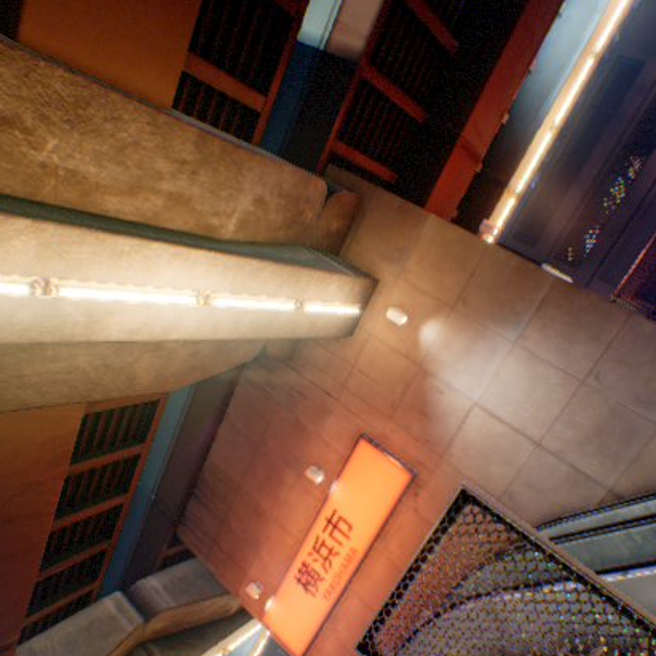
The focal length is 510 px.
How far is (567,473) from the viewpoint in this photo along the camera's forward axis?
9.91 metres

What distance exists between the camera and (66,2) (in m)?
6.29

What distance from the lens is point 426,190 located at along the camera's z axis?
15.4 metres

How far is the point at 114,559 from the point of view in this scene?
59.1 feet

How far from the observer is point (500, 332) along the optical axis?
1071cm

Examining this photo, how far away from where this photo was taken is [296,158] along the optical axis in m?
13.6

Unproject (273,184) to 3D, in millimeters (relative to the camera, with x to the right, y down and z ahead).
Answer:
(-938, -2409, 9276)

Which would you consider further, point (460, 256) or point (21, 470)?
point (460, 256)

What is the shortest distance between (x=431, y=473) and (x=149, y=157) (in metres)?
8.52

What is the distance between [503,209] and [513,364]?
11.5 m

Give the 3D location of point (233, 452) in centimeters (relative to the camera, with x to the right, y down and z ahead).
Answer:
(-278, 373, 1471)

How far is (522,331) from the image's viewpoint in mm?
10471

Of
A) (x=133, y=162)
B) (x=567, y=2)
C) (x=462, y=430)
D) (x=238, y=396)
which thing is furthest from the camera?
(x=567, y=2)

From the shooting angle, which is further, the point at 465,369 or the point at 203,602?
the point at 203,602

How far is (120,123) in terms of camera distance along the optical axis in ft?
21.2

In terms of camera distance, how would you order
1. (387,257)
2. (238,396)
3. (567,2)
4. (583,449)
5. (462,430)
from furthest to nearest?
(567,2)
(238,396)
(387,257)
(462,430)
(583,449)

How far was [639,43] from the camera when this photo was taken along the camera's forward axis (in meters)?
31.5

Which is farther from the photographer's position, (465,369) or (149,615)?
(149,615)

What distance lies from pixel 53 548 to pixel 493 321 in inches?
484

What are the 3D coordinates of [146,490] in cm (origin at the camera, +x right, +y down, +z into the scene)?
(-627, 565, 1695)

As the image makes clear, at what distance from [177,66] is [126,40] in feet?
2.65

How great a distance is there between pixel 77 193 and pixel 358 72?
334 inches

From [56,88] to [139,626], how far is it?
49.9 ft
